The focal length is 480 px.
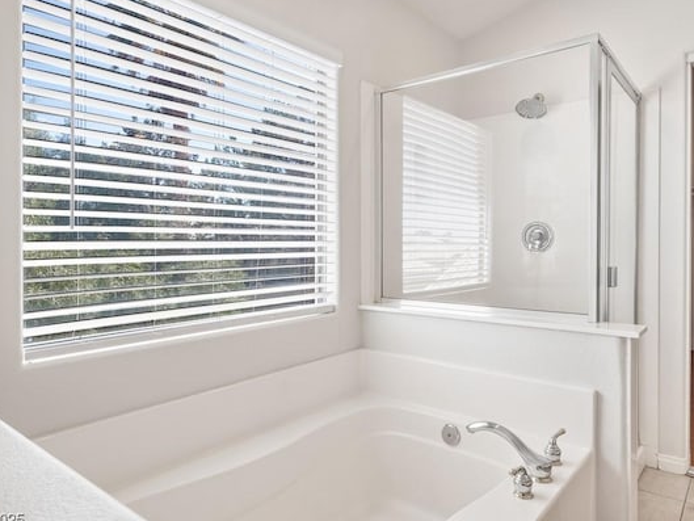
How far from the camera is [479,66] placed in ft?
6.92

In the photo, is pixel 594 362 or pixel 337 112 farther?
pixel 337 112

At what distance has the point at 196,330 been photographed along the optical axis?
5.75 ft

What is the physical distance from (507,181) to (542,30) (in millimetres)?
1258

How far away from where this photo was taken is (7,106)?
1288 millimetres

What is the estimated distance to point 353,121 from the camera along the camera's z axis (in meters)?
2.33

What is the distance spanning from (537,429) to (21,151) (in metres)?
1.92

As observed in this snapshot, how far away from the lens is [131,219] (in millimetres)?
1559

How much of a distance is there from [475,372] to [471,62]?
2.14 metres

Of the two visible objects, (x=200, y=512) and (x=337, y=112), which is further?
(x=337, y=112)

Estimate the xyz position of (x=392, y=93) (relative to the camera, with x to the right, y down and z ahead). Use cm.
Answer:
(24, -84, 242)

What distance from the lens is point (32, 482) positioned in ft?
1.92

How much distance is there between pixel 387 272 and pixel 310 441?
0.93 meters

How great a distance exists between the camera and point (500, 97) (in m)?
2.18

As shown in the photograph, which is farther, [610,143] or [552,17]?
[552,17]

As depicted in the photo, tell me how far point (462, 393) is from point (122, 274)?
1.38m

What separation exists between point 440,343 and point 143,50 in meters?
1.59

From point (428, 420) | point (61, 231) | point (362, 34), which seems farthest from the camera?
point (362, 34)

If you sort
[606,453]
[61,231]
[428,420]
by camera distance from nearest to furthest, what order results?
[61,231], [606,453], [428,420]

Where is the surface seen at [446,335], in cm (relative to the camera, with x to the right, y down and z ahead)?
(44, 33, 210)

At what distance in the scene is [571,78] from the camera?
6.25 ft

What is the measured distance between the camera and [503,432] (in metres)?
1.54

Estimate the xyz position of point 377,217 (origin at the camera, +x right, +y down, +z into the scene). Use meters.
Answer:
(0.16, -0.22, 2.44)
